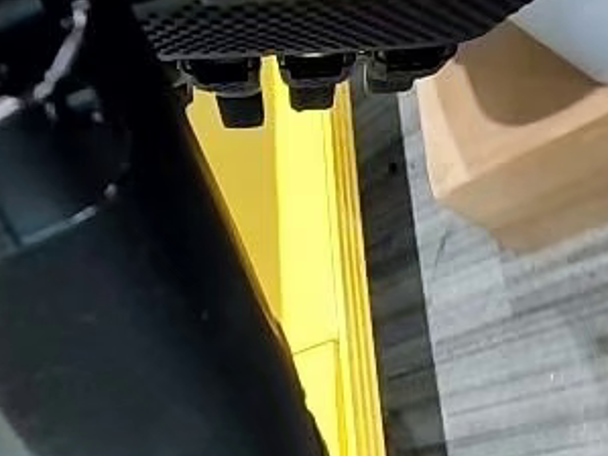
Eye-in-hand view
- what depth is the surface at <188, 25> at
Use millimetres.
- 76 mm
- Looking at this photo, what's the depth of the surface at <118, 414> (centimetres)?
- 7.7 cm
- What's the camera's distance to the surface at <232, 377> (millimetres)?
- 82 mm
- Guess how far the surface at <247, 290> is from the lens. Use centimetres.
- 8.5 cm
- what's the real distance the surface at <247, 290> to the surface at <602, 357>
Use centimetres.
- 64.8 cm
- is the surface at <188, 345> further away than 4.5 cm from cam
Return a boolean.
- True
